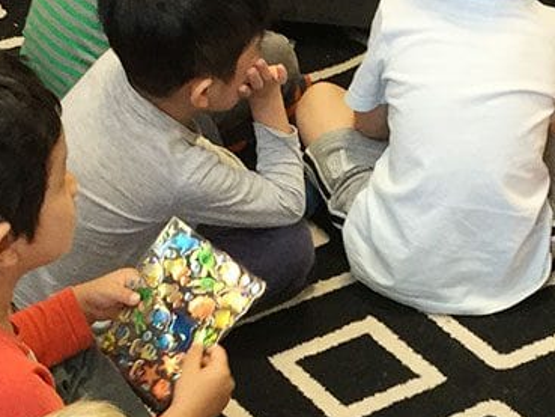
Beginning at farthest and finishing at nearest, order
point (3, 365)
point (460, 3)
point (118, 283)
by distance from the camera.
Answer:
point (460, 3) > point (118, 283) > point (3, 365)

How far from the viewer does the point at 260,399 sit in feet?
6.91

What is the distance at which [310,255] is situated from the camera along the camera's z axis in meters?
2.23

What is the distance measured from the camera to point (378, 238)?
222cm

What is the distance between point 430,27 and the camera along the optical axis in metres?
2.17

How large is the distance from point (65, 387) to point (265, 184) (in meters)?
0.42

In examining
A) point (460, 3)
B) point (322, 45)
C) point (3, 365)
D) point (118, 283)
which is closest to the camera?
point (3, 365)

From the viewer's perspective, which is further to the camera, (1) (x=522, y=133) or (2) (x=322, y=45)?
(2) (x=322, y=45)

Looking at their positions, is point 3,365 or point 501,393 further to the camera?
point 501,393

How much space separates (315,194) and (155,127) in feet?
1.53

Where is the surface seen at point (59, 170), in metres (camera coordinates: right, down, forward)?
(-0.21, -0.04, 1.60)

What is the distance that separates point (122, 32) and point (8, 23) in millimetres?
1002

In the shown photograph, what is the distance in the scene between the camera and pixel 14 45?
2.82 meters

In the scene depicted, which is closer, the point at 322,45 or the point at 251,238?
the point at 251,238

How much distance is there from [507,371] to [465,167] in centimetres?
27

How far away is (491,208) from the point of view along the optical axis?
2151mm

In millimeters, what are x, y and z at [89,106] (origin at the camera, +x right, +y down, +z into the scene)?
(-226, -123, 2040)

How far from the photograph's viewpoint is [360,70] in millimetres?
2275

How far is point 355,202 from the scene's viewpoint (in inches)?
89.4

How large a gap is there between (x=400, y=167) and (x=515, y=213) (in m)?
0.16

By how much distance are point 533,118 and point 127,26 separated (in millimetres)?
560

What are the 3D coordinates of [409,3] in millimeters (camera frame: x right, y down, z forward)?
(175, -271, 2203)

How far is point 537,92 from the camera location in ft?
7.06
